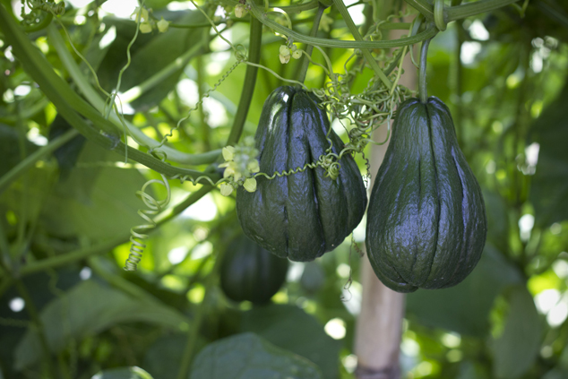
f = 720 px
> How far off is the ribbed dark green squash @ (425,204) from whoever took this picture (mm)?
537 mm.
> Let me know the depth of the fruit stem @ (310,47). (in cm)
56.0 cm.
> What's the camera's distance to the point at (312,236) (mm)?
566 mm.
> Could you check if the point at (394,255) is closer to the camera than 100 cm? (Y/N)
Y.
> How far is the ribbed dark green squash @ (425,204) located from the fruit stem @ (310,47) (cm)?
15.0 cm.
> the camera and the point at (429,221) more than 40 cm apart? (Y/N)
Y.
